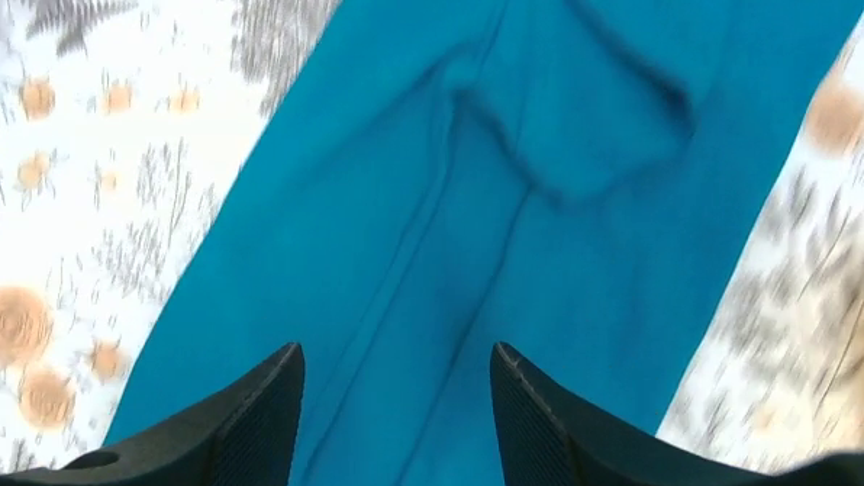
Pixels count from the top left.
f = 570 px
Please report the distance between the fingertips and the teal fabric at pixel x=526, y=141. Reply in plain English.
The fingertips are 15.5 cm from the teal fabric at pixel x=526, y=141.
